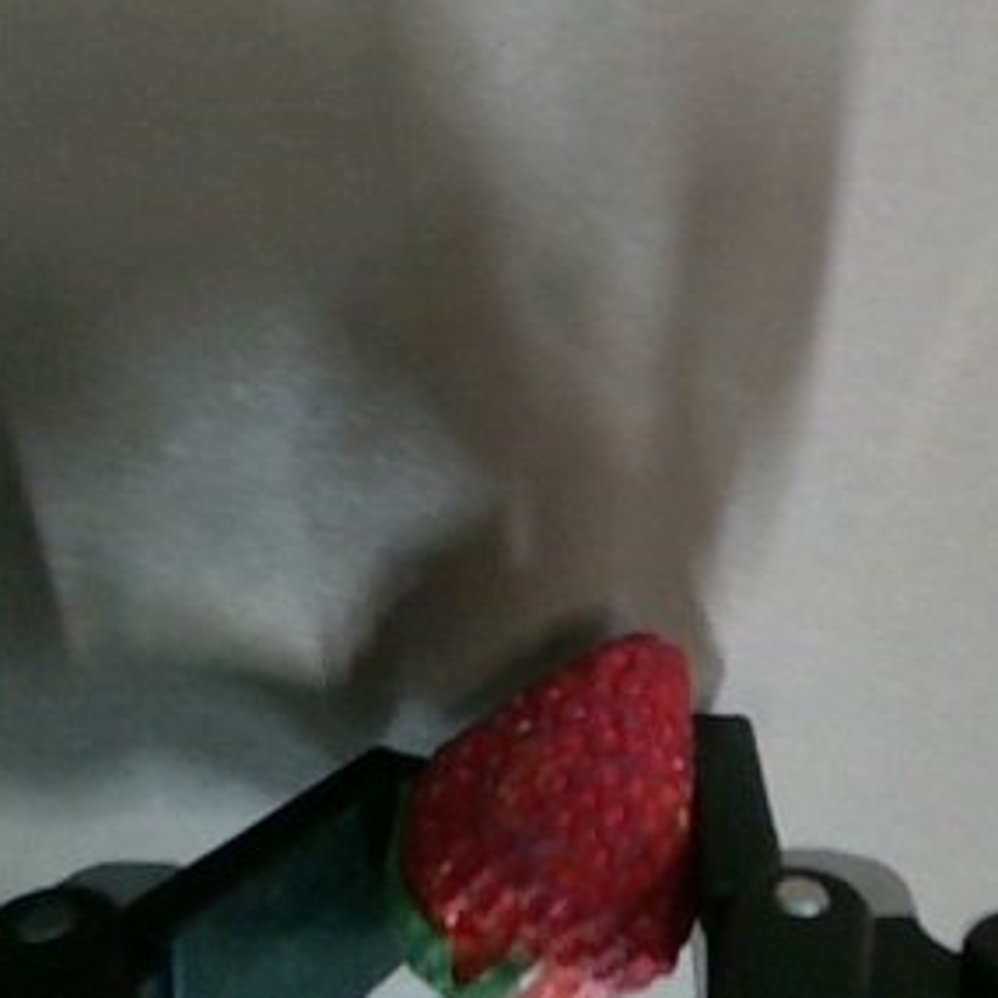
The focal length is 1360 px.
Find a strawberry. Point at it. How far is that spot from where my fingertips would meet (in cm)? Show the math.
Where the fingertips would meet: at (549, 850), depth ≈ 16.4 cm
Strawberry: at (541, 880), depth ≈ 12.3 cm
Ahead = object depth - fingertip depth = 12.3 - 16.4 = -4.1 cm
Right of the fingertips ≈ 0.2 cm
Down from the fingertips ≈ -1.3 cm
Total distance = sqrt(ahead^2 + right^2 + down^2) = sqrt((-4.1)^2 + 0.2^2 + (-1.3)^2) = 4.3 cm
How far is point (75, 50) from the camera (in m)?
0.10
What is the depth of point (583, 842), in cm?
12.5
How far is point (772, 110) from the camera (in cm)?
11.8
